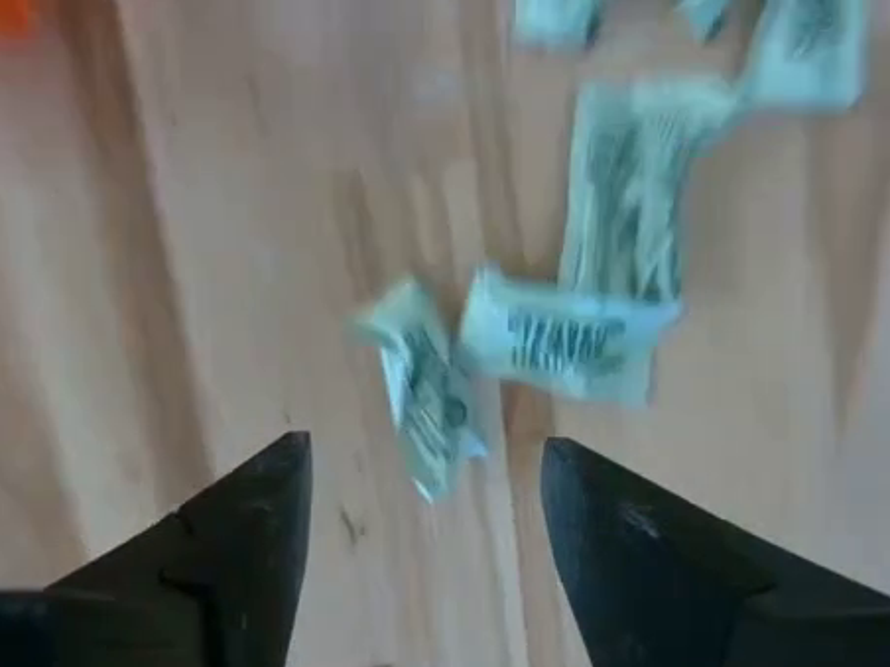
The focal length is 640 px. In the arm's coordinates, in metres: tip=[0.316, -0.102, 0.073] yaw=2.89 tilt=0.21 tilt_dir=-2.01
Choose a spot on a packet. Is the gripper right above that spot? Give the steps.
Packet: at (424, 372)
Where the gripper would land: (406, 390)
Gap right in the picture ≈ 0.006 m
Gap up in the picture ≈ 0.005 m
Picture right, in the arm's axes = (cos(yaw), sin(yaw)) = (cos(2.89), sin(2.89)) = (-0.969, 0.249)
Picture up, in the arm's axes = (-sin(yaw), cos(yaw)) = (-0.249, -0.969)
Move = gap right · picture right + gap up · picture up = 0.006 · (-0.969, 0.249) + 0.005 · (-0.249, -0.969) = (-0.007, -0.003) m
Goal = tip + move = (0.316, -0.102) + (-0.007, -0.003) = (0.309, -0.105) m
Length of the move = √((-0.007)² + (-0.003)²) = 0.008 m
Lined up (within 0.02 m)? 0.008 < 0.02, so yes
